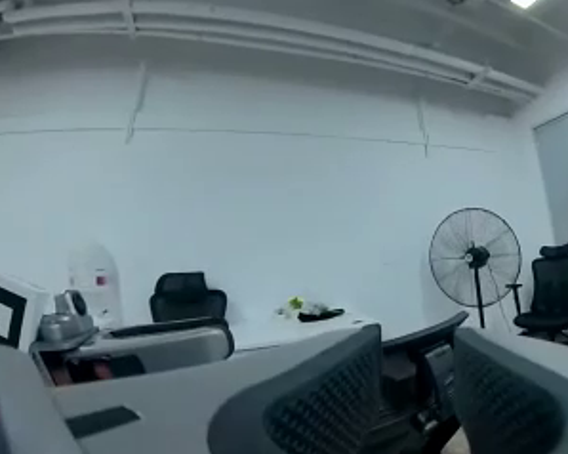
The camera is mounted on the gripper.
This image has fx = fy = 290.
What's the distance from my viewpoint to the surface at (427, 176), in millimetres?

2779

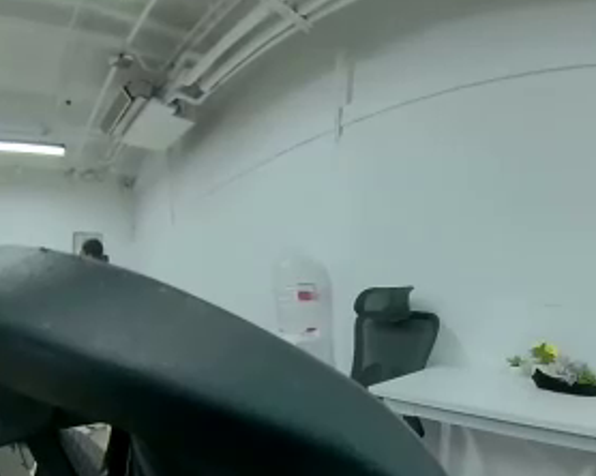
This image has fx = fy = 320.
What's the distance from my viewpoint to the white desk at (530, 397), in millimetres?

852

